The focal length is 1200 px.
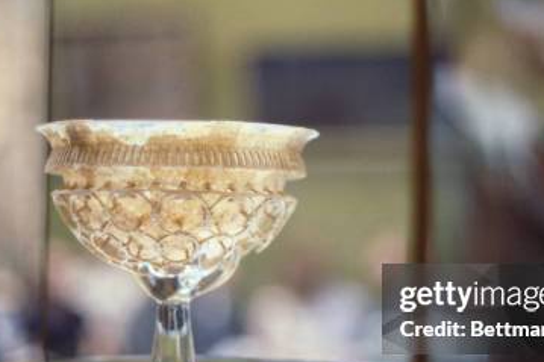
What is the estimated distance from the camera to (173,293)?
1412 millimetres

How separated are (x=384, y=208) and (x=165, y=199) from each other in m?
3.97

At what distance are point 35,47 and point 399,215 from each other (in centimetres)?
177

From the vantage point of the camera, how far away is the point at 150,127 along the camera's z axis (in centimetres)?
127

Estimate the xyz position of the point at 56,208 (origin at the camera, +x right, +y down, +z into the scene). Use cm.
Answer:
(-25, 3, 143)

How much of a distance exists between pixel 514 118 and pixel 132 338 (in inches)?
81.1

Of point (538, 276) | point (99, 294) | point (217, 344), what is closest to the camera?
point (538, 276)

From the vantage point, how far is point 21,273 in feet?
15.6

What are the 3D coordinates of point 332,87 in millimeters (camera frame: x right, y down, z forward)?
(265, -411, 5267)

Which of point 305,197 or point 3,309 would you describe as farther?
point 305,197

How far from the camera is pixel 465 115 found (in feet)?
8.81

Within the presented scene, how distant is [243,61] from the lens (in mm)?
5360

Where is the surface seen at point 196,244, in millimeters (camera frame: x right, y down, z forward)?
(-84, 71, 1340)

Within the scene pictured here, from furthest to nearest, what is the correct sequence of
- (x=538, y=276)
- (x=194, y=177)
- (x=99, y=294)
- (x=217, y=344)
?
(x=99, y=294), (x=217, y=344), (x=538, y=276), (x=194, y=177)

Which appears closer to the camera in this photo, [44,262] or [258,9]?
[44,262]

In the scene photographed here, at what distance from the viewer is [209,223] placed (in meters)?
1.32

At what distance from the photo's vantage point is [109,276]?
189 inches

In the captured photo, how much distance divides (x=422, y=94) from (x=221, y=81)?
124 inches

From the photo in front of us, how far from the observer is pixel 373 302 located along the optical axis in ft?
15.1

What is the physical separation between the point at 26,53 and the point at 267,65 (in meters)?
1.04

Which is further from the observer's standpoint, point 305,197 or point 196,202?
point 305,197

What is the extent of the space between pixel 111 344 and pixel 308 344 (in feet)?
2.23

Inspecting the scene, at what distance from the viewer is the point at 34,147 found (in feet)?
16.3
